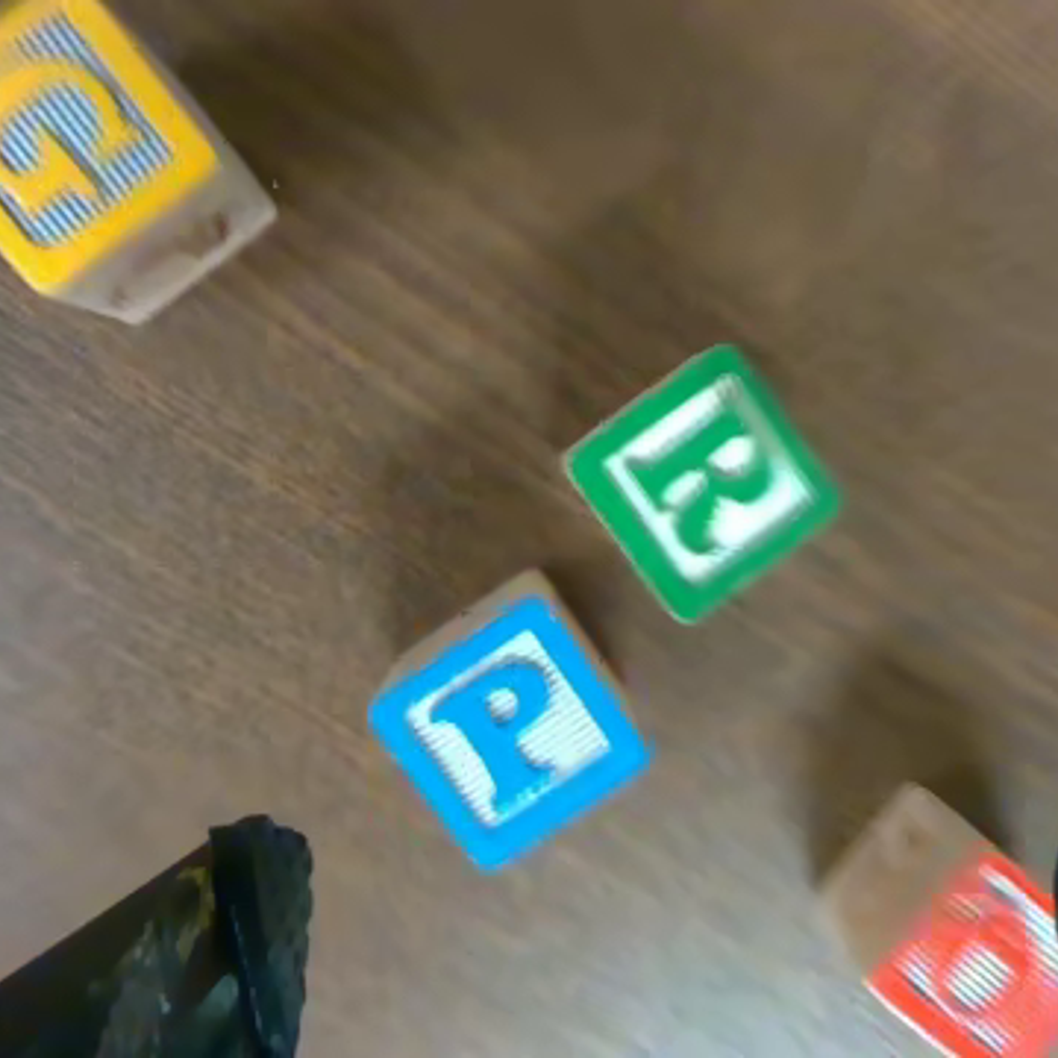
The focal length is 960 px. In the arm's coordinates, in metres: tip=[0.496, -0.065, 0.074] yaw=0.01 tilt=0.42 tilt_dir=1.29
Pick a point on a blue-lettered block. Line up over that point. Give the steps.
Blue-lettered block: at (515, 745)
Where the gripper would land: (603, 736)
Error right in the image ≈ -0.013 m
Error up in the image ≈ -0.001 m
Image right, in the arm's axes = (cos(yaw), sin(yaw)) = (cos(0.01), sin(0.01)) = (1.000, 0.010)
Image up, in the arm's axes = (-sin(yaw), cos(yaw)) = (-0.010, 1.000)
Move = error right × image right + error up × image up = -0.013 × (1.000, 0.010) + (-0.001) × (-0.010, 1.000) = (-0.013, -0.001) m
New position = tip + move = (0.496, -0.065) + (-0.013, -0.001) = (0.483, -0.066) m
Length of the move = √((-0.013)² + (-0.001)²) = 0.013 m
Lined up before the move (within 0.02 m)? 0.013 < 0.02, so yes
